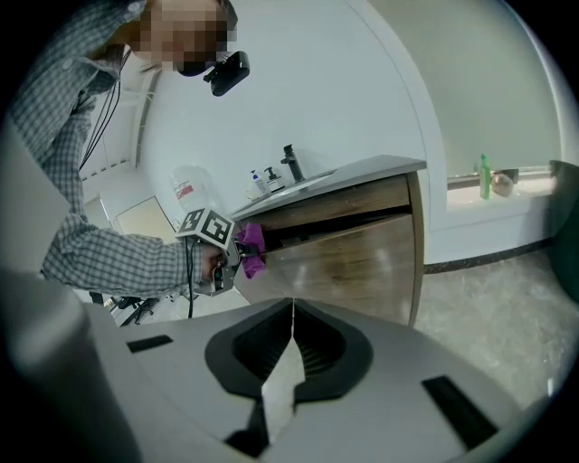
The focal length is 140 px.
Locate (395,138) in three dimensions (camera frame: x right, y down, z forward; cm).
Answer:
(45.4, -40.5, 44.3)

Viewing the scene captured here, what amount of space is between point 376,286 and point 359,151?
569mm

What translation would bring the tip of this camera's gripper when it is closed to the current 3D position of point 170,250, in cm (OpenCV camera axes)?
(-18.4, -2.3, 6.6)

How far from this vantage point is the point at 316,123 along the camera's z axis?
54.4 centimetres

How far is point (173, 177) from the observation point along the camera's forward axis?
934 millimetres

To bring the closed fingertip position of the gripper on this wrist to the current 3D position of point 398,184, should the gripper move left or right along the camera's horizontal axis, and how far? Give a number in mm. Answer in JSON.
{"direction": "right", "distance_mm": 181}

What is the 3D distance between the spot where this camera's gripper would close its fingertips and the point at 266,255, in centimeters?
26.2

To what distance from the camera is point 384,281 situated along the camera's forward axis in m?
0.276

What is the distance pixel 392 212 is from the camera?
216 mm

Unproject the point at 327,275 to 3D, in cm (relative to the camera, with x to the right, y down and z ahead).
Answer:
(8.7, 11.0, 32.5)

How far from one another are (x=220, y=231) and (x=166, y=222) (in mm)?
2998

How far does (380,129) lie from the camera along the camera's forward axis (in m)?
0.450

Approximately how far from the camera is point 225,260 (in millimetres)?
240

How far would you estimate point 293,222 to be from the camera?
31.0 cm

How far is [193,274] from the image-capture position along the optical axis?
194 millimetres

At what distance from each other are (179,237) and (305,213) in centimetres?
24.6

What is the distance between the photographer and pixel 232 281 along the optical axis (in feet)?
0.866

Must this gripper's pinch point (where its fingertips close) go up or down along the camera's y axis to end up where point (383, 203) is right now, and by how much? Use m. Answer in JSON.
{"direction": "up", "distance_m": 0.102}

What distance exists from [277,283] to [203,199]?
1108 millimetres

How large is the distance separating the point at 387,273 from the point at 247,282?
525mm

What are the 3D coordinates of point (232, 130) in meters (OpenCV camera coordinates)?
(-0.388, -0.652, 0.724)

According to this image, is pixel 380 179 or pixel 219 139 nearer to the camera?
pixel 380 179

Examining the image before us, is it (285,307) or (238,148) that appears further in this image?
(238,148)

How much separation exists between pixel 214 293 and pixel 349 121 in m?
0.772

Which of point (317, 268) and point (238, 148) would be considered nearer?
point (317, 268)

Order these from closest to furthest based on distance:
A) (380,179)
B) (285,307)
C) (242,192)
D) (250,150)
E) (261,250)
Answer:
(285,307)
(380,179)
(261,250)
(250,150)
(242,192)

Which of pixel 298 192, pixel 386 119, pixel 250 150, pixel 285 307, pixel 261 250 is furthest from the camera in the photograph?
pixel 250 150
